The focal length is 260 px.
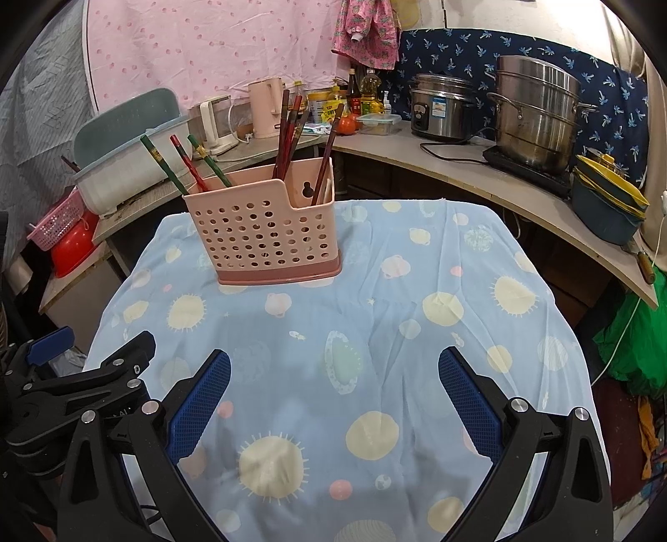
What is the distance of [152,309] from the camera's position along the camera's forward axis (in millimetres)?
326

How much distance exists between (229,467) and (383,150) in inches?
31.95

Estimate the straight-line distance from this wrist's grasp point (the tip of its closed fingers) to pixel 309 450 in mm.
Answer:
131

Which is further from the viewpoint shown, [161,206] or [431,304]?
[161,206]

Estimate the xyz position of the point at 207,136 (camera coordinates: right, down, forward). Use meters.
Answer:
(-0.435, -0.492, 0.705)

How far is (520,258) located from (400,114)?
122.2cm

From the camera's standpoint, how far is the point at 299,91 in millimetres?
956

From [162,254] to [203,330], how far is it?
23.9 centimetres

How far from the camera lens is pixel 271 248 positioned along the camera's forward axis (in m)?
0.315

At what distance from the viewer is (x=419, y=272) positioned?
33.7 cm

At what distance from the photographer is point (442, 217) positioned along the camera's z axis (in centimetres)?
40.9

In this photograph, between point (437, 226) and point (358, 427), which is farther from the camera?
point (437, 226)

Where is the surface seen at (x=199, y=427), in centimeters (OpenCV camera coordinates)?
(-4.8, 5.1, 7.0)

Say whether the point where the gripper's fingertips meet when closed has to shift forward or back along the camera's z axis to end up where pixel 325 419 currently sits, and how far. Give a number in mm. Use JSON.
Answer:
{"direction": "forward", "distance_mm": 84}

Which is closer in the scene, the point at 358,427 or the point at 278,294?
the point at 358,427

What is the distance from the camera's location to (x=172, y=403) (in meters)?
0.064

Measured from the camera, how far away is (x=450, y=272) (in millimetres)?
327

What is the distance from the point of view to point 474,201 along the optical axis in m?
0.531

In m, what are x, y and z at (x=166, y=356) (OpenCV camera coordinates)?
(-0.216, 0.096, 0.269)

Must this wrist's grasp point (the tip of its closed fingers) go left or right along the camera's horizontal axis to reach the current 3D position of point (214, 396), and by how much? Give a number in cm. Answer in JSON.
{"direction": "left", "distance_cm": 4.8}

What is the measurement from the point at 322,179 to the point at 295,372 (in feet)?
0.744

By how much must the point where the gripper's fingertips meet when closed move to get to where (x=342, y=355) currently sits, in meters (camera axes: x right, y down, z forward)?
(0.006, 0.041, 0.133)

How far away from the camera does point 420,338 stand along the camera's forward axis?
262mm

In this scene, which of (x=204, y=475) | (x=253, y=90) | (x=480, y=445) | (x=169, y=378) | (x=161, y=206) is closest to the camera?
(x=480, y=445)

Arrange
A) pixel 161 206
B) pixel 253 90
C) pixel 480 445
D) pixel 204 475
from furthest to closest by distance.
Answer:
1. pixel 253 90
2. pixel 161 206
3. pixel 204 475
4. pixel 480 445

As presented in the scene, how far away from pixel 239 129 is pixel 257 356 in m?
1.006

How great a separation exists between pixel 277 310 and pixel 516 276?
33.0cm
